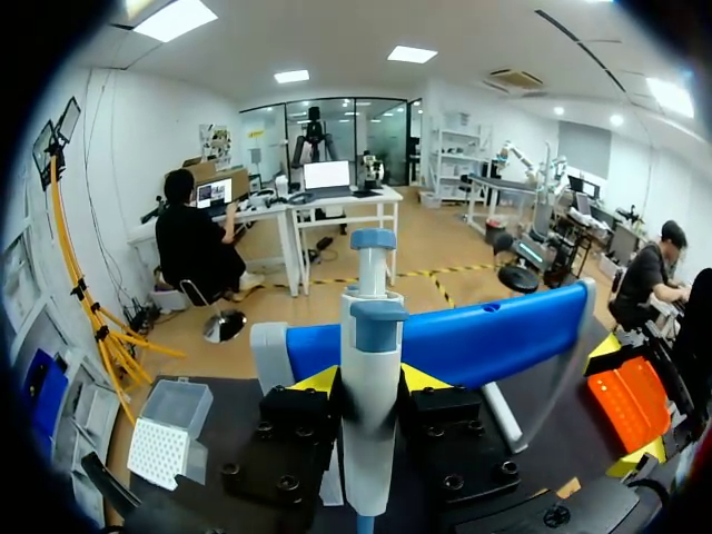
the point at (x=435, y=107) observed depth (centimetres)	338
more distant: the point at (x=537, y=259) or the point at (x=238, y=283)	point at (x=537, y=259)
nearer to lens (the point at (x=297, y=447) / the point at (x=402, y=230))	point at (x=297, y=447)
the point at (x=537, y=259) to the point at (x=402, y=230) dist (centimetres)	172
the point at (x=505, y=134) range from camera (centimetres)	366
